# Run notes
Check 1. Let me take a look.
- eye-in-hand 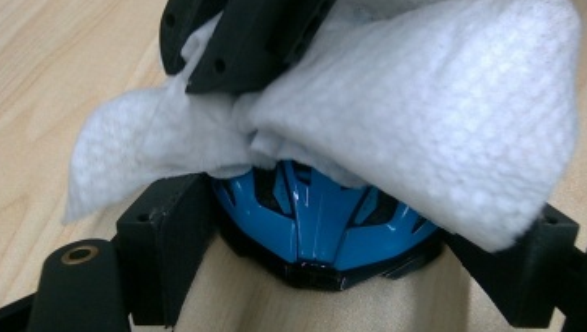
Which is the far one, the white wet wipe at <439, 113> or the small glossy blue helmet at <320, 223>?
the small glossy blue helmet
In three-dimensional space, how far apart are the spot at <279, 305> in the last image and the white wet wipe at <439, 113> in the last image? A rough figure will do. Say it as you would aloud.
seven centimetres
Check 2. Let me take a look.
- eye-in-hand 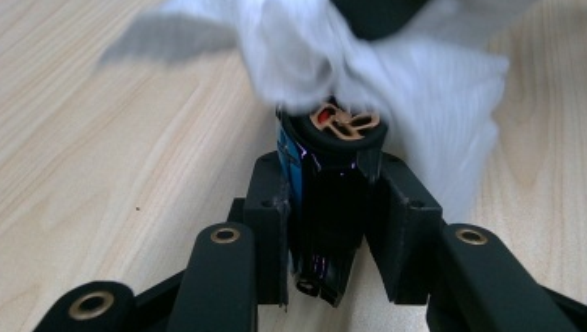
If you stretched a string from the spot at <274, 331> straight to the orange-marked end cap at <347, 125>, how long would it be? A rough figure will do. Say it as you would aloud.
eight centimetres
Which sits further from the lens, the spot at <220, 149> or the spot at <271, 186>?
the spot at <220, 149>
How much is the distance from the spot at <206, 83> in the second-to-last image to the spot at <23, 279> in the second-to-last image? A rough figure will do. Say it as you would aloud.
nine centimetres
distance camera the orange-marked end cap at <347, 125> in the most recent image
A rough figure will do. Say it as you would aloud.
eight centimetres
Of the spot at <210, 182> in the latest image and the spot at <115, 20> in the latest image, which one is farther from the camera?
the spot at <115, 20> in the latest image
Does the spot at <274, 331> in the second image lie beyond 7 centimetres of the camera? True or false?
true
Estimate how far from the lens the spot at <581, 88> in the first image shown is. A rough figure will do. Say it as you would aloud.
twelve centimetres
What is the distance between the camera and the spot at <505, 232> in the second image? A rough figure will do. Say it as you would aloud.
fourteen centimetres
